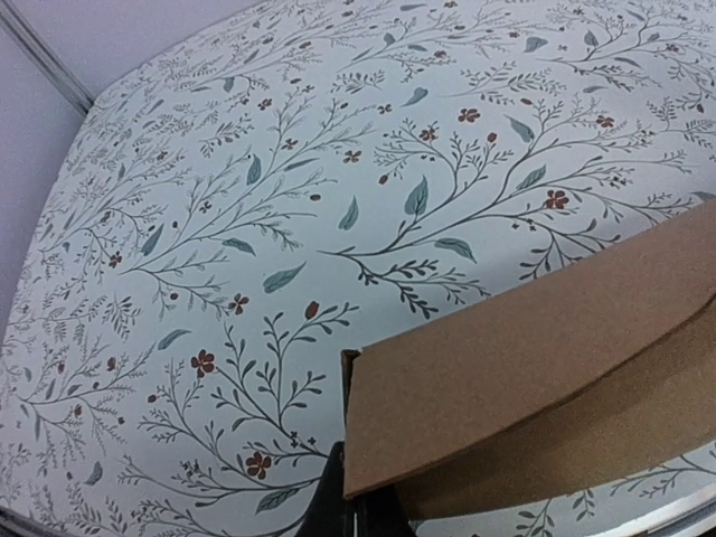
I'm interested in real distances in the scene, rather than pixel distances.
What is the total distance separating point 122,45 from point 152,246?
1.655 ft

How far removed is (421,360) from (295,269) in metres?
0.154

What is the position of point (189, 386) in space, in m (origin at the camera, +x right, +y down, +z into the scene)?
(-0.108, 0.081, 0.225)

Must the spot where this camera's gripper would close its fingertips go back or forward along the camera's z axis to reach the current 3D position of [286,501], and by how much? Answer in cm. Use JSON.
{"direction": "back", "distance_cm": 2.8}

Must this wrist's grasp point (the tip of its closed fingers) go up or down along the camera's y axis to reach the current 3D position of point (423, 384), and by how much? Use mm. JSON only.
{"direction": "up", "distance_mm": 22}

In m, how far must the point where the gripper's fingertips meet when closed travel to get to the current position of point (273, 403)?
0.124

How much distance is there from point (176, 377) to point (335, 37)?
14.68 inches

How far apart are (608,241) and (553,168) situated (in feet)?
0.201

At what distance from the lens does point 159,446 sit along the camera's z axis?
210 mm

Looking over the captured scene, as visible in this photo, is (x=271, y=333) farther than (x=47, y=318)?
No

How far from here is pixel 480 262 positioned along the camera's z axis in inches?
8.17

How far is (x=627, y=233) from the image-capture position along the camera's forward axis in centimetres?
18.6

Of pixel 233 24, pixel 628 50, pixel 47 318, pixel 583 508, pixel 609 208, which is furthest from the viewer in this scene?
pixel 233 24

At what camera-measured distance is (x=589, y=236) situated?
193 mm

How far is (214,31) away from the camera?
1.686 feet

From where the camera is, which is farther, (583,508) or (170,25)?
(170,25)

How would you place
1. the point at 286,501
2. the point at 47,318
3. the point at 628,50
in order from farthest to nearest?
the point at 47,318 → the point at 628,50 → the point at 286,501

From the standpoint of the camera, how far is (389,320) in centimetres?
20.8

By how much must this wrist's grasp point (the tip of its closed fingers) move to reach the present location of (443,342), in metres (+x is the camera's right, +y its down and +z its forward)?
(0.025, -0.030, 0.013)

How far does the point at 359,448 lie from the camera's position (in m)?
0.078

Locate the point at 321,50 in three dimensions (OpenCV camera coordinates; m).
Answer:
(-0.035, -0.228, 0.367)

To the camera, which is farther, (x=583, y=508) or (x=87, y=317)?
(x=87, y=317)

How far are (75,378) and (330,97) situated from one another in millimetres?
338

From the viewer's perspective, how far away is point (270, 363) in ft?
0.712

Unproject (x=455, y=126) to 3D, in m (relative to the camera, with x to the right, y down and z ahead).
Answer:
(0.074, -0.099, 0.260)

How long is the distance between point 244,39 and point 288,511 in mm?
546

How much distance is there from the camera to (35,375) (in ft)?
0.922
